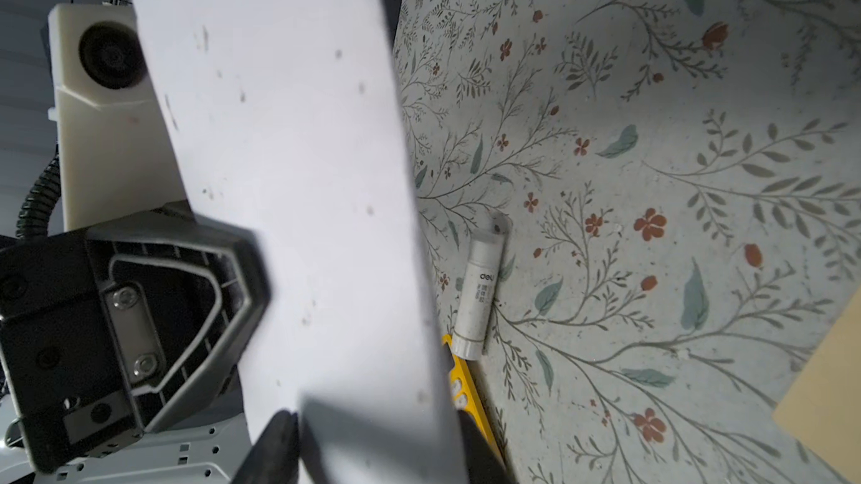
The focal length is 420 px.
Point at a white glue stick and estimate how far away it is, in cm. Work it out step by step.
Position in the image: (486, 242)
Opposite edges: (464, 359), (489, 232)
Span in the image = √((489 − 464)² + (359 − 232)²) = 129 px
Physical span ≈ 9.6 cm
Depth = focal length × physical span / span in the image = 420 × 9.6 / 129 = 31.3 cm
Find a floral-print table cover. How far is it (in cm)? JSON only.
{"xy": [693, 44], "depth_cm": 21.7}
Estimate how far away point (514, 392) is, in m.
0.30
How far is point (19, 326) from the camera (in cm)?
12.7
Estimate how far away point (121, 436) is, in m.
0.14
